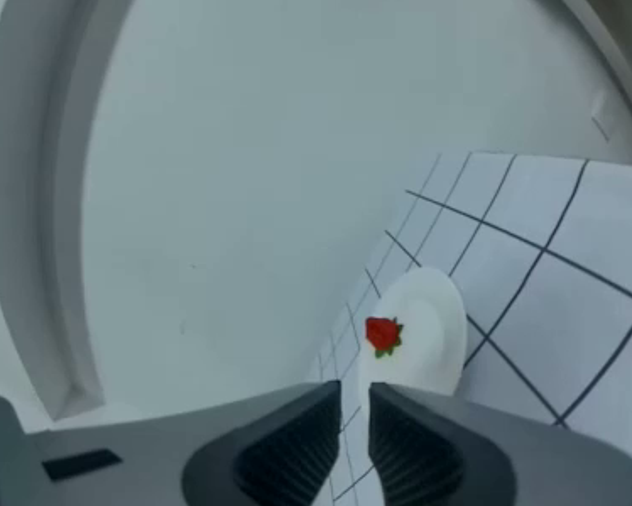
Camera-to-plate at (426, 325) range? Measure in millimeters. No need to be exact. Digits only. -> 210
Which of these is closer to the viewer: the spot at (524, 381) or the spot at (377, 187)? -> spot at (524, 381)
Tell me how far it is between the spot at (342, 180) and the plate at (426, 325). Measure in millimeters. No need to be exact. Digits only. -> 271
Need depth of the spot at (343, 181) from the camera. Measure in millimeters. No need to be exact. Digits only. -> 401
Along the viewing direction, how far away is the spot at (381, 415)? Measure in millimeters. No need to be exact. Digits only. -> 83
